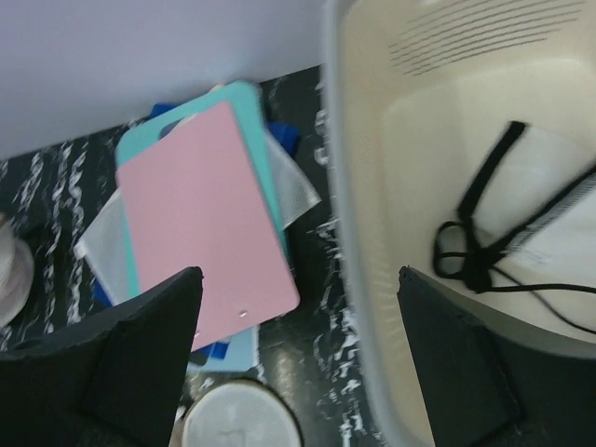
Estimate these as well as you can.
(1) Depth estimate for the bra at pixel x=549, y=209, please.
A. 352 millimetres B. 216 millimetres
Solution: A. 352 millimetres
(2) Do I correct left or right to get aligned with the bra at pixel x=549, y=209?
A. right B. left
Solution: A. right
